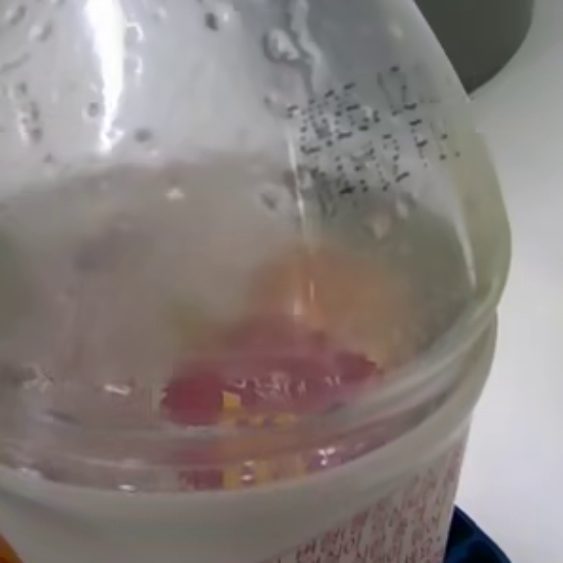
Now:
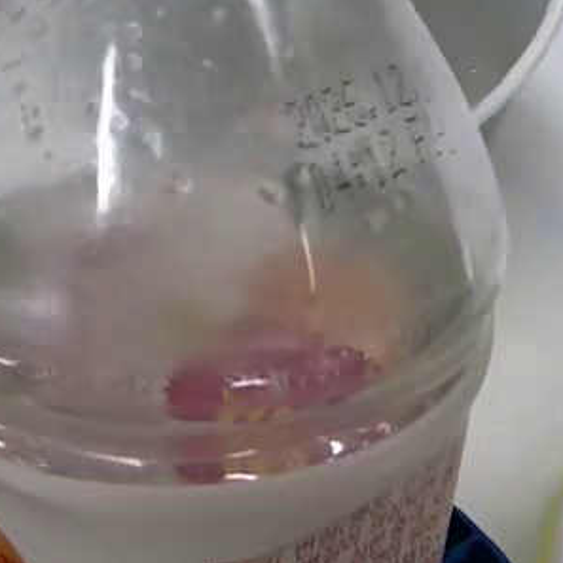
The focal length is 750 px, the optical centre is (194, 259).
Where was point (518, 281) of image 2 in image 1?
out of view
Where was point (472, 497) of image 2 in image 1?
out of view
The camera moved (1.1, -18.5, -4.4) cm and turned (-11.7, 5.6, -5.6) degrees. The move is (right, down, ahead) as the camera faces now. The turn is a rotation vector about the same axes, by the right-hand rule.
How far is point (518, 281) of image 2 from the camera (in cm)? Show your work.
Same point in image 1: out of view, so can't triangulate
Estimated depth ≈ 44.8 cm
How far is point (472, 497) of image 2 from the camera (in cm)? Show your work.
Same point in image 1: out of view, so can't triangulate
Estimated depth ≈ 41.6 cm
